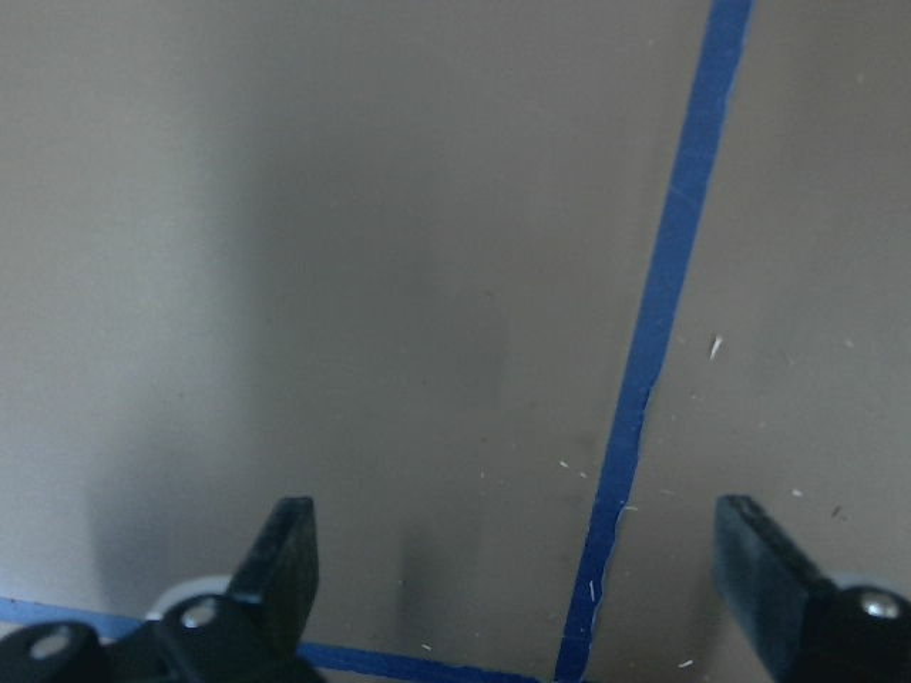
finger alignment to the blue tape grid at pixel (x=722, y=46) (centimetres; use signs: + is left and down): (-4.9, -10.7)
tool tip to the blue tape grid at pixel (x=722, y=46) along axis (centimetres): 2.4
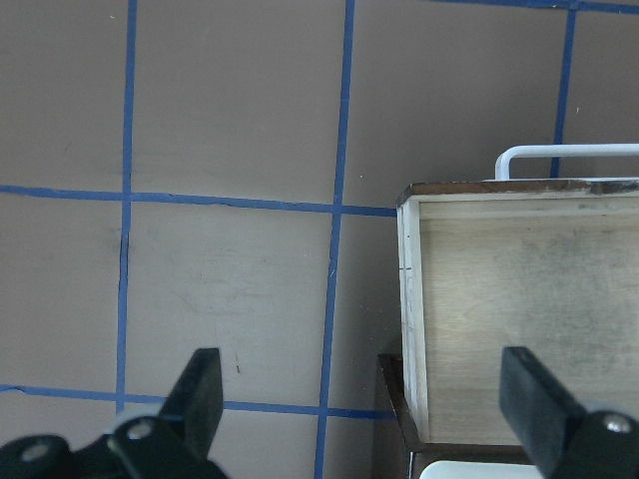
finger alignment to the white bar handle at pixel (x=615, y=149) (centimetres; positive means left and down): (-22.5, -6.4)
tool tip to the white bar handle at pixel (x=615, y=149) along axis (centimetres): 25.6
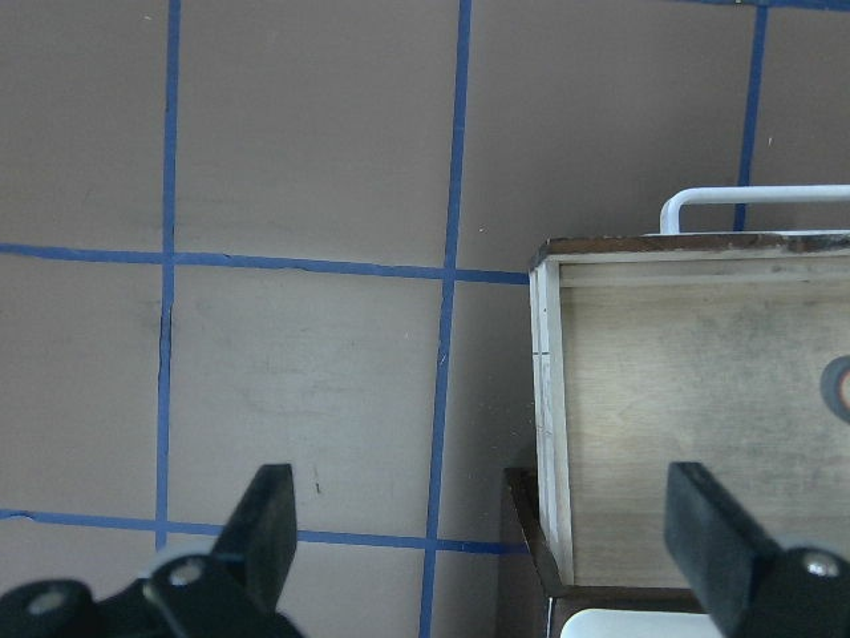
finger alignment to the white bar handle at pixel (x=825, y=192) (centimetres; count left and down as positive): (-22.9, -6.8)
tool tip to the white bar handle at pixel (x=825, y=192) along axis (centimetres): 25.7
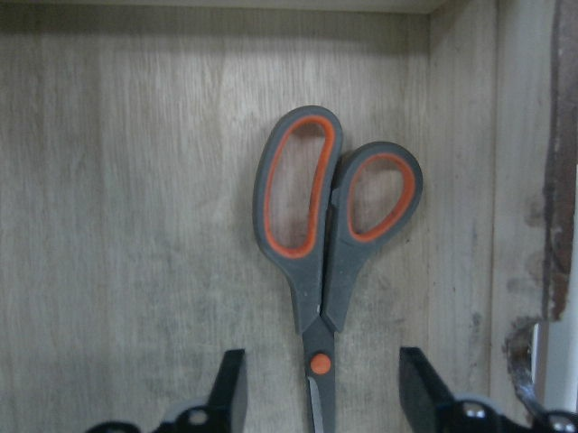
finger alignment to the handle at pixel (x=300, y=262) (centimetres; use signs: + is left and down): (+0.8, -3.4)
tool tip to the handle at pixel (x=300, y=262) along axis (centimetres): 3.6
